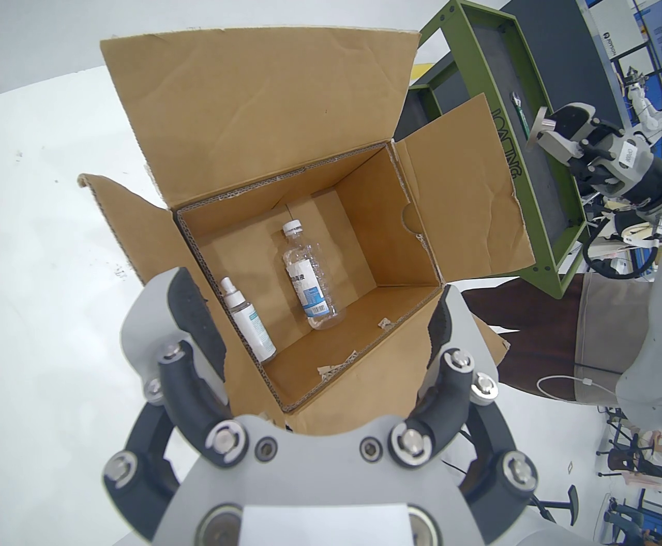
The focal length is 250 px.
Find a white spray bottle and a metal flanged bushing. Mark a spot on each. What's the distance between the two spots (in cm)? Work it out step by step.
White spray bottle: at (248, 321), depth ≈ 35.7 cm
Metal flanged bushing: at (542, 124), depth ≈ 29.1 cm
Offset in the image plane ≈ 46.6 cm
Depth offset = 35.7 - 29.1 = 6.6 cm
Distance = √(offset in the image plane² + depth offset²) = √(46.6² + 6.6²) = 47.1 cm
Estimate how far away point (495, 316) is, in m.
0.847
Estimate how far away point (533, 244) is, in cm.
58.4
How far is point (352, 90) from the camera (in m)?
0.255
